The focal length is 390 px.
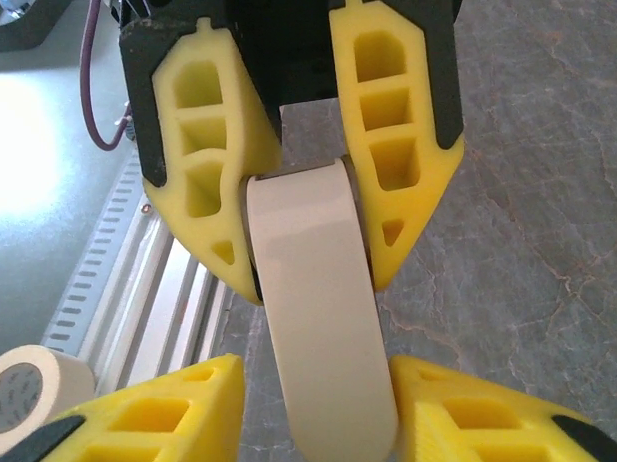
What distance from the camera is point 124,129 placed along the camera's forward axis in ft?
1.408

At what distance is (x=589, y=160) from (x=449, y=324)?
0.187 meters

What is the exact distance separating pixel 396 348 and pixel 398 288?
44mm

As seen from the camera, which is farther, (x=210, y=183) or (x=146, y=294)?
(x=146, y=294)

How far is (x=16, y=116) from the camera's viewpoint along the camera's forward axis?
0.483 meters

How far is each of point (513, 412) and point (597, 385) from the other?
23.0 centimetres

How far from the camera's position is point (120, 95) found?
0.466 meters

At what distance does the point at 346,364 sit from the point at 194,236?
0.044 metres

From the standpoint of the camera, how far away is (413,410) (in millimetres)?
72

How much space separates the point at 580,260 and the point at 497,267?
0.188 feet

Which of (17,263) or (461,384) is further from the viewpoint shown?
(17,263)

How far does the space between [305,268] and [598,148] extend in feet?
1.140

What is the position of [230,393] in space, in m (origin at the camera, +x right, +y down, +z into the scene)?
(-0.016, 0.033, 0.081)

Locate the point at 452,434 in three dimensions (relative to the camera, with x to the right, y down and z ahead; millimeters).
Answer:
(22, 31, 59)

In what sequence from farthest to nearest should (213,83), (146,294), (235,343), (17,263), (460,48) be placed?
(460,48)
(17,263)
(146,294)
(235,343)
(213,83)

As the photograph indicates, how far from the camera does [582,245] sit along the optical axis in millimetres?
279

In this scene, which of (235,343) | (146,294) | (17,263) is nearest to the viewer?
(235,343)

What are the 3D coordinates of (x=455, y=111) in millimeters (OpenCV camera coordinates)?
(32, -26, 84)

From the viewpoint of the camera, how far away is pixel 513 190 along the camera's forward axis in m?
0.312

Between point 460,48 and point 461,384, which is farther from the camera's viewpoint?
point 460,48

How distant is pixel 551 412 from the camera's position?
64 millimetres

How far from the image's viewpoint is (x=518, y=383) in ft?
0.797

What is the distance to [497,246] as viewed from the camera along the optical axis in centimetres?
29.1
